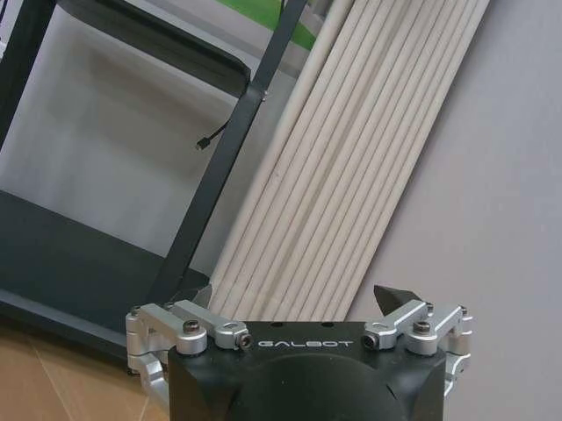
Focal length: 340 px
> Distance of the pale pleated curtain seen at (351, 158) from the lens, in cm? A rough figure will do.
78 centimetres
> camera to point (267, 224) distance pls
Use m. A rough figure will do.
0.76 metres
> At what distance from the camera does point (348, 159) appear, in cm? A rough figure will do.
78 centimetres
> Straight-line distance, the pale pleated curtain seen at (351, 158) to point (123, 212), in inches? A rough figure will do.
23 inches
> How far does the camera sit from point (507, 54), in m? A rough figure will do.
0.70 metres
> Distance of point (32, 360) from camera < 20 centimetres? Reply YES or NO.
NO
